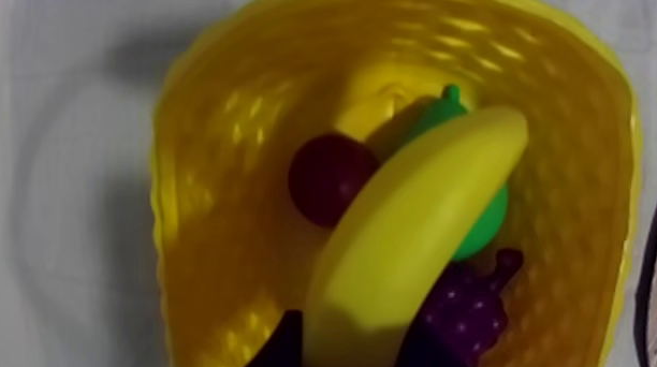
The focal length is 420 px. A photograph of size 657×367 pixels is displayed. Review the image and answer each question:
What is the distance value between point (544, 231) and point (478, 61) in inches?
3.23

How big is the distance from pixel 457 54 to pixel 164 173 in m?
0.134

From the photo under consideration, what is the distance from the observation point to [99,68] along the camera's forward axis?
0.865 feet

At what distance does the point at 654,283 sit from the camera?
20.9cm

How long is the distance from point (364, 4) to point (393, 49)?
51 millimetres

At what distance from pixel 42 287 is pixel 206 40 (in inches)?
12.69

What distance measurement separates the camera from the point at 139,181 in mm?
272

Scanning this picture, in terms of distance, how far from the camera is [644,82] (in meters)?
0.201

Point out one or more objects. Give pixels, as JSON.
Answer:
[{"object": "banana", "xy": [409, 241]}]

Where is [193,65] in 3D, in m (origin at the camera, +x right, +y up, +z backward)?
(-0.048, 0.042, -0.140)

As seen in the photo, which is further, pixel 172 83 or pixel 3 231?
pixel 3 231

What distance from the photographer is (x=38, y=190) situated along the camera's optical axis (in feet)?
0.966

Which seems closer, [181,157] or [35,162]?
[181,157]

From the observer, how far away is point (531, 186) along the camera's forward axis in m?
0.176

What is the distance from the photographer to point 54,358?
0.327 meters

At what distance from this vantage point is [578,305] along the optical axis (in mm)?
142

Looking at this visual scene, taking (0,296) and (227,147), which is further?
(0,296)

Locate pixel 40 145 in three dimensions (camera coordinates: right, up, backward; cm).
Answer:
(-24.2, 3.2, -28.6)
